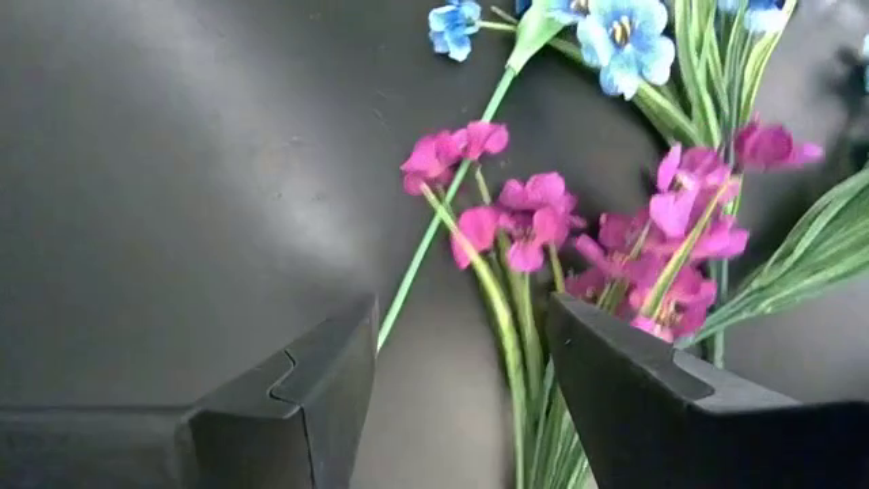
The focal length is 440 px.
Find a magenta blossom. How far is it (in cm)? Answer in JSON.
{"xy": [767, 148], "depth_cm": 20.9}
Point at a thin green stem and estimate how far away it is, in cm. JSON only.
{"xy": [394, 311], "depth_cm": 21.3}
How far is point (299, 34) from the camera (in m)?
0.21
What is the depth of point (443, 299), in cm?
21.4
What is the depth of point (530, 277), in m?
0.21
